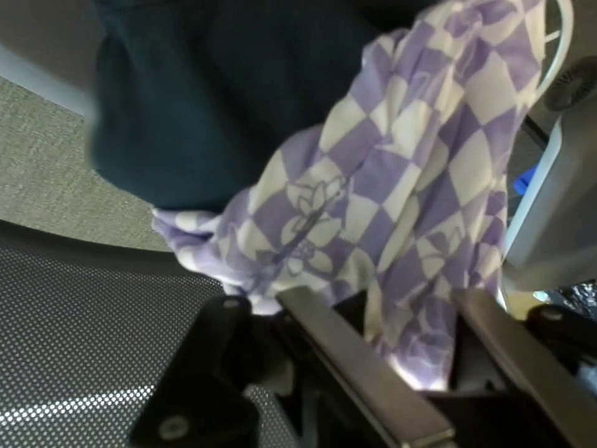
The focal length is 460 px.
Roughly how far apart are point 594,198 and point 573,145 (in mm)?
123

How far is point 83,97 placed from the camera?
42.5cm

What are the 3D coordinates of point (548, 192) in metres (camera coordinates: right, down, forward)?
(0.366, -0.046, 0.653)

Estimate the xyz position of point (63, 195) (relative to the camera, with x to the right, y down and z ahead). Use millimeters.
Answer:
(-742, -91, 1478)

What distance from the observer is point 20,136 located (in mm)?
1305

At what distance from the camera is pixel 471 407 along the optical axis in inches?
3.36

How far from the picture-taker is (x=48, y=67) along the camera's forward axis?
393mm

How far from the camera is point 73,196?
1494 mm

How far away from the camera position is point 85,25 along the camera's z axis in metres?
0.379

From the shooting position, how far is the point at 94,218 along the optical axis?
5.187 ft

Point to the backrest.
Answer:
(41, 323)

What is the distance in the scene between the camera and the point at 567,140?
0.592 metres
